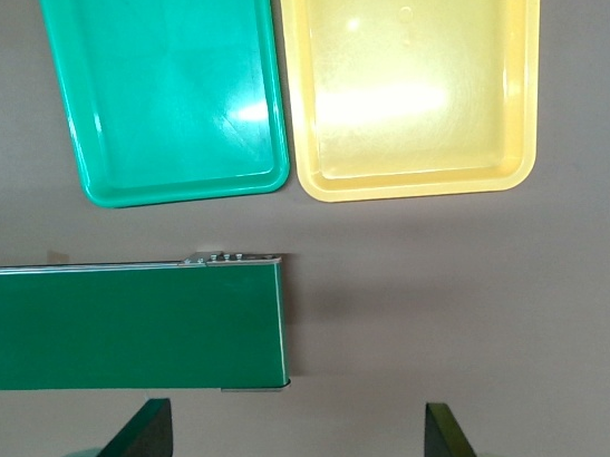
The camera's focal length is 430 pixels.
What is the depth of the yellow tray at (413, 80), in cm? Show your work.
True size ≈ 26.6 cm
Edges: (290, 94), (536, 94)
Size in the image = 536 - 290 = 246 px
Distance = focal length * true size / size in the image = 430 * 26.6 / 246 = 46.5 cm
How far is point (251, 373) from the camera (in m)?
0.51
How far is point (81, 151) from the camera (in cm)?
50.7
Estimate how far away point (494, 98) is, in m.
0.49
